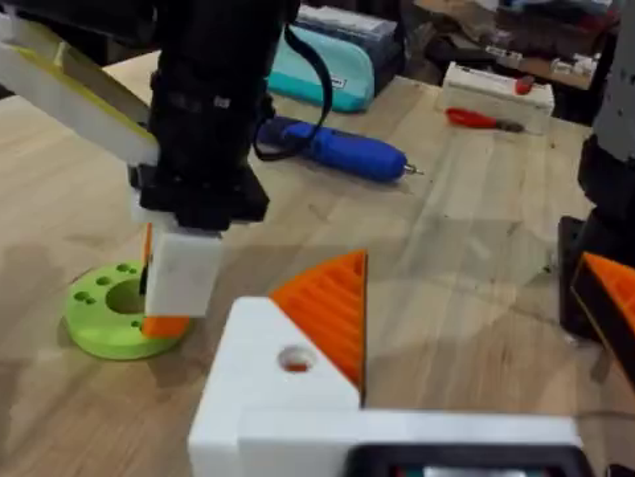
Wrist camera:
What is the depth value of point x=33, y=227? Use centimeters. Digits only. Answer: 44.3
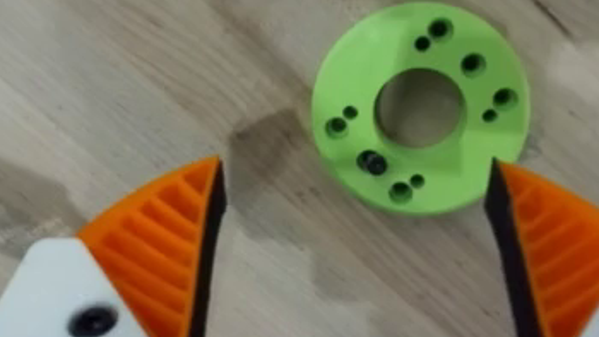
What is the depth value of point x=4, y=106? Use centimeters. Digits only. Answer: 29.6
